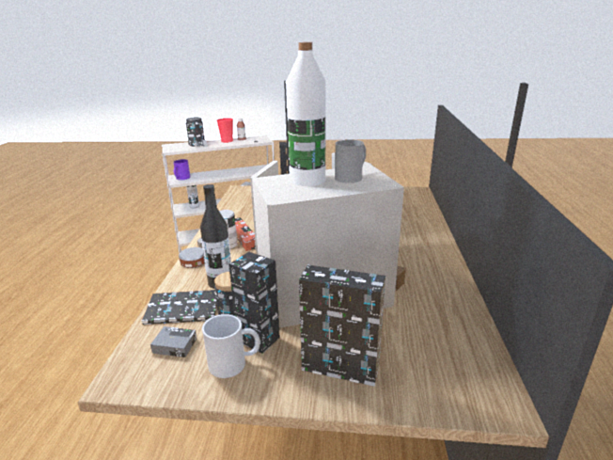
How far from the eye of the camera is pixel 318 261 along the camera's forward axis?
1.027m

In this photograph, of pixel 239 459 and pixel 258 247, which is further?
pixel 239 459

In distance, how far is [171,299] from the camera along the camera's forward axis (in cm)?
117.1

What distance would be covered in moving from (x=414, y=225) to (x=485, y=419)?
866 mm

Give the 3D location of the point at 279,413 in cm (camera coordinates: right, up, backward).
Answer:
(-5.3, -35.8, -83.8)

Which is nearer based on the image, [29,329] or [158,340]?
[158,340]

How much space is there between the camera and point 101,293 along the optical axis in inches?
96.26

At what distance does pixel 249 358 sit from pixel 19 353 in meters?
1.631

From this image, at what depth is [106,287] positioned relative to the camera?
98.71 inches

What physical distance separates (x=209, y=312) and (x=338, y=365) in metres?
0.390

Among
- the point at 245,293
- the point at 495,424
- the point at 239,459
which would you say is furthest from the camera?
the point at 239,459

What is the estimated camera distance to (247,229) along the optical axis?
59.59 inches

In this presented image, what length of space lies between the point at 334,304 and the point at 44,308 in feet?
6.990

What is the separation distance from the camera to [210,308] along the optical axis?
3.720 ft

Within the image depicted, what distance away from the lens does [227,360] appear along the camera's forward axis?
0.906m

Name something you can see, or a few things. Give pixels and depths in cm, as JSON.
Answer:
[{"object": "bottle", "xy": [306, 119], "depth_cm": 96.8}, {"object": "book", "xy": [180, 307], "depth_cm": 113.9}, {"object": "mug", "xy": [349, 160], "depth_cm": 102.4}]

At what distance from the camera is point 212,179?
217.7cm

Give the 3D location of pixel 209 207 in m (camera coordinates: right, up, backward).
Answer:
(-0.262, 0.060, -1.152)
